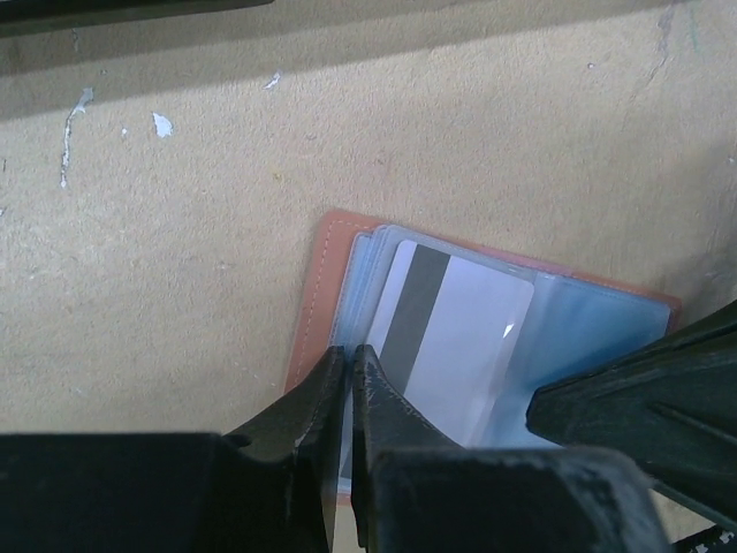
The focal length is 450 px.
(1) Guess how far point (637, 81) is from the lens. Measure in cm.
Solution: 17.1 cm
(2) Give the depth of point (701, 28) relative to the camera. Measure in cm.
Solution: 17.4 cm
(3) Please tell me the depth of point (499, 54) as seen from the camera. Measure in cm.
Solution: 15.7 cm
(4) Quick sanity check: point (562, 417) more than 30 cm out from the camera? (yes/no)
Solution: no
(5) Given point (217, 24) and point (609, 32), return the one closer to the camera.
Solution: point (217, 24)
